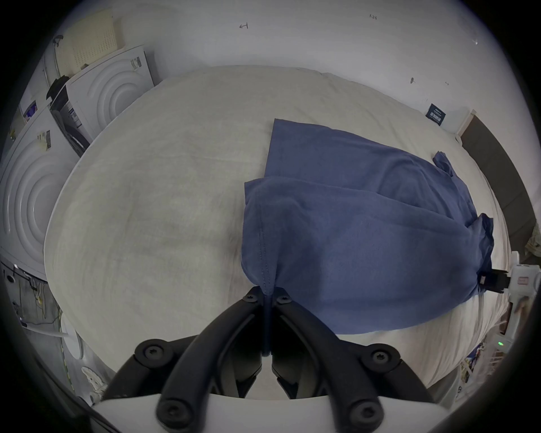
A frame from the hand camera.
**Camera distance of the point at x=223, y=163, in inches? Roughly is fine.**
8 inches

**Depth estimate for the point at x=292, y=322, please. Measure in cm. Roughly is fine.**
7 centimeters

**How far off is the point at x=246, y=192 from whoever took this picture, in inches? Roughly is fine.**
7 inches

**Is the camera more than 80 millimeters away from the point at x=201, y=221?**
Yes

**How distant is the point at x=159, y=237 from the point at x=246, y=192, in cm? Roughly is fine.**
12 centimeters

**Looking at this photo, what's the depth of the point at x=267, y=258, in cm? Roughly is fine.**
13 centimeters

